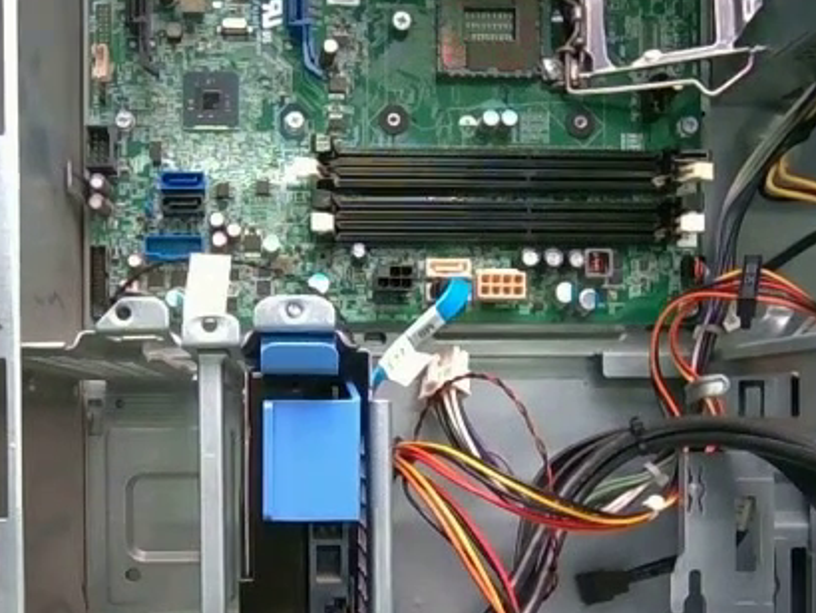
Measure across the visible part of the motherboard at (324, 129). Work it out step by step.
Physical size ~ 24.3 cm
Edges: (86, 129), (701, 129)
Size in the image = 701 - 86 = 615 px
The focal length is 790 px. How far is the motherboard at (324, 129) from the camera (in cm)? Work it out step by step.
Depth = focal length * physical size / size in the image = 790 * 24.3 / 615 = 31.2 cm
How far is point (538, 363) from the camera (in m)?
0.323
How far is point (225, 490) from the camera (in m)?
0.174
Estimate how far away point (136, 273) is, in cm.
30.3
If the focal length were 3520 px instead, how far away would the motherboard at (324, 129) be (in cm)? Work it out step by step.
Depth = focal length * physical size / size in the image = 3520 * 24.3 / 615 = 139.1 cm
